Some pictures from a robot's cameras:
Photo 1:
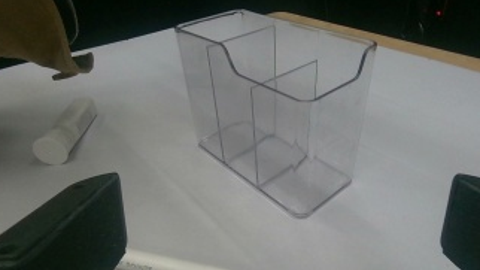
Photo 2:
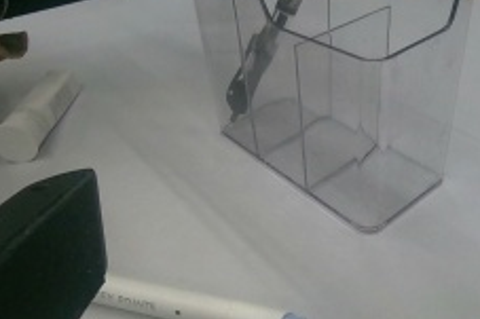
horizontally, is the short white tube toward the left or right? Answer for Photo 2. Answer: left
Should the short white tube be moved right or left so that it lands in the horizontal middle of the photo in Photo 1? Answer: right
